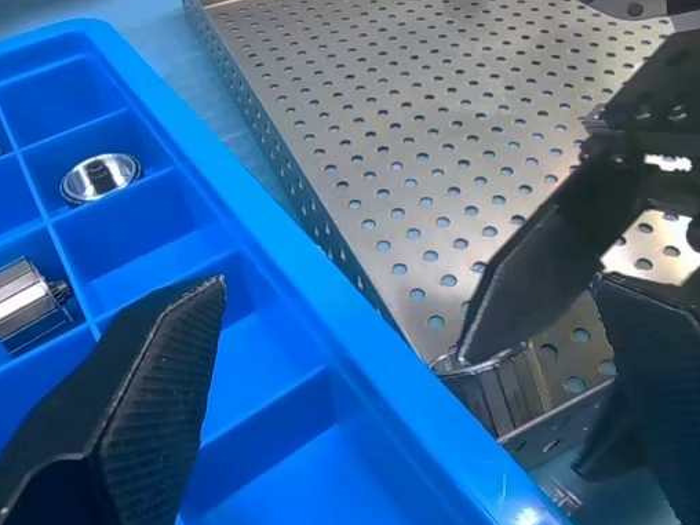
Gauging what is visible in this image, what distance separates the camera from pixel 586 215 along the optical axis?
0.157 metres

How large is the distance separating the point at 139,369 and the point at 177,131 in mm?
155

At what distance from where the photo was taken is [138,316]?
0.257ft

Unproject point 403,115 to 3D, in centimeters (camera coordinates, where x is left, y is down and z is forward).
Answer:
(-3.0, -8.3, 30.3)

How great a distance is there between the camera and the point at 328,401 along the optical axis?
163mm

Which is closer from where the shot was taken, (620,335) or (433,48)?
(620,335)

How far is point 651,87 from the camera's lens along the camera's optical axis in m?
0.136

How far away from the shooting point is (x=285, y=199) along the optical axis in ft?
0.865

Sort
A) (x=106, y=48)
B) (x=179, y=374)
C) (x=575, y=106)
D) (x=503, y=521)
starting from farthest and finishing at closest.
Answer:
1. (x=575, y=106)
2. (x=106, y=48)
3. (x=503, y=521)
4. (x=179, y=374)

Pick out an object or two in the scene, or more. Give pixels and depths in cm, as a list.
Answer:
- steel tray [364, 119]: 30.3 cm

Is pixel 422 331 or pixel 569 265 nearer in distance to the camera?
pixel 569 265

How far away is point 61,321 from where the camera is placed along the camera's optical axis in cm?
19.0

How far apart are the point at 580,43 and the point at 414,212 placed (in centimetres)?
18.8

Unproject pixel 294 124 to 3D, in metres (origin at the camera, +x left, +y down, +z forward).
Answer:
(0.032, -0.079, 0.308)

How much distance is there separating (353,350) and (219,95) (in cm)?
24.5

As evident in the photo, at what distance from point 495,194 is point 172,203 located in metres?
0.145

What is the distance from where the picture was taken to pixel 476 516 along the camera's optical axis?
4.44 inches

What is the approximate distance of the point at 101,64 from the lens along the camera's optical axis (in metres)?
0.256
